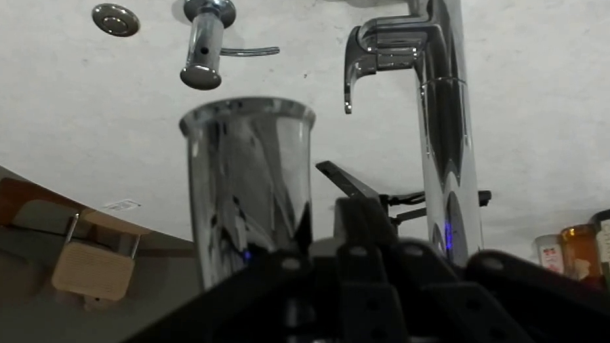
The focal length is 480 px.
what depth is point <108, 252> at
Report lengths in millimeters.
approximately 2744 mm
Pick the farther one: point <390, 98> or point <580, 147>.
point <580, 147>
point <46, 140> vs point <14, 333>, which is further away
point <14, 333>
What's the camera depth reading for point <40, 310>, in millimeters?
approximately 4355 mm
